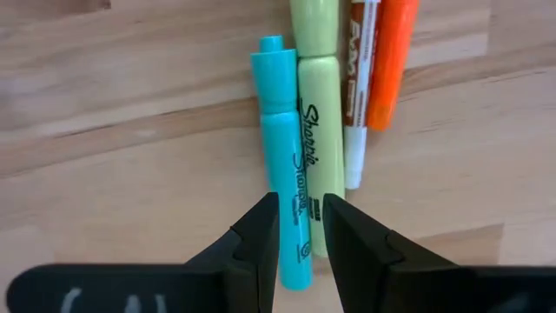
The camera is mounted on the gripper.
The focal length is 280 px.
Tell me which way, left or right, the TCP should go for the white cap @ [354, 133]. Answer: To center on the white cap @ [354, 133], the arm must translate right.
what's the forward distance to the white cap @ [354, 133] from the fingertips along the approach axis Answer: Projected onto the approach axis, the distance from the fingertips to the white cap @ [354, 133] comes to 1.2 in.
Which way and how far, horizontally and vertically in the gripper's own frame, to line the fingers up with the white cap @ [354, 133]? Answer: The sideways and vertical offset from the gripper's axis to the white cap @ [354, 133] is 0.9 in right and 0.9 in up.
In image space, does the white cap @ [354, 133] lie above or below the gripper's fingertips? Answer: The white cap @ [354, 133] appears above the gripper's fingertips in the image.
